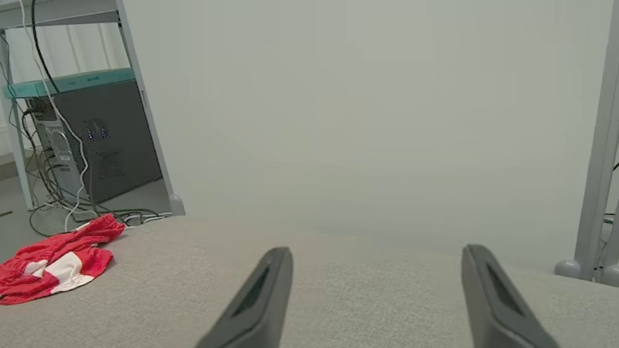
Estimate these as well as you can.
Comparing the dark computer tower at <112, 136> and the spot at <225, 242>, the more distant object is the dark computer tower at <112, 136>.
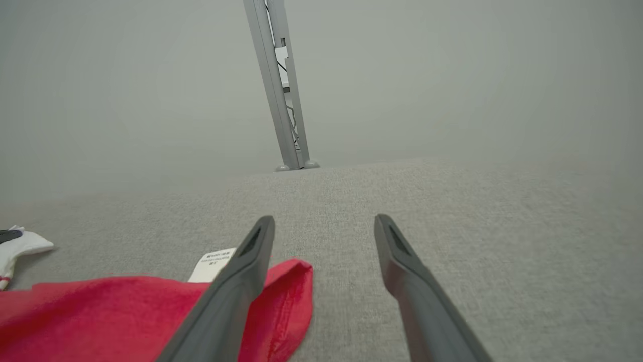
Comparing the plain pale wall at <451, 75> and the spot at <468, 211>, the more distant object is the plain pale wall at <451, 75>.
